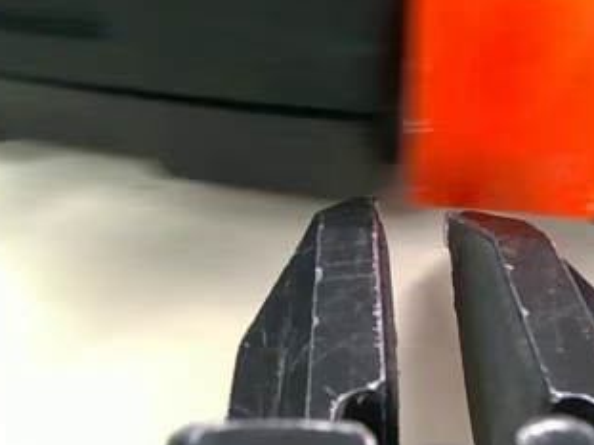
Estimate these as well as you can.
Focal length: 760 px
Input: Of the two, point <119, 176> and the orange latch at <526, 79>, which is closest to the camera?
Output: orange latch at <526, 79>
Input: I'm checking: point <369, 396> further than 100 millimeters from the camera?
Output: no
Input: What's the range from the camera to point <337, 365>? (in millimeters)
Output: 66
